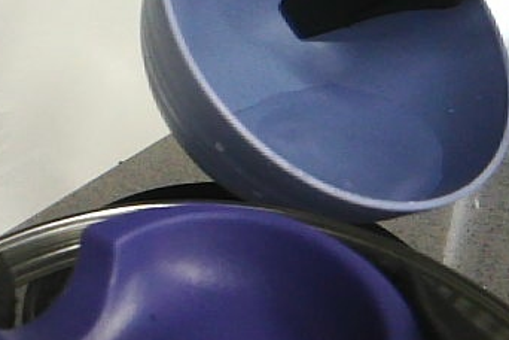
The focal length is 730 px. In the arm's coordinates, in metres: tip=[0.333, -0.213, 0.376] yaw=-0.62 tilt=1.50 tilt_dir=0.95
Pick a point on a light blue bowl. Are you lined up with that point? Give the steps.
Light blue bowl: pixel (374, 121)
Spot straight below the gripper: (191, 308)
Gap right in the image ≈ 0.080 m
Gap up in the image ≈ 0.185 m
Image right, in the arm's axes = (cos(yaw), sin(yaw)) = (cos(-0.62), sin(-0.62)) = (0.814, -0.581)
Image up, in the arm's axes = (-sin(yaw), cos(yaw)) = (0.581, 0.814)
Move = gap right · image right + gap up · image up = 0.080 · (0.814, -0.581) + 0.185 · (0.581, 0.814) = (0.173, 0.104) m
New position = tip + move = (0.333, -0.213) + (0.173, 0.104) = (0.506, -0.109) m
Length of the move = √(0.173² + 0.104²) = 0.202 m
Lined up (within 0.02 m)? 0.202 ≥ 0.02, so no
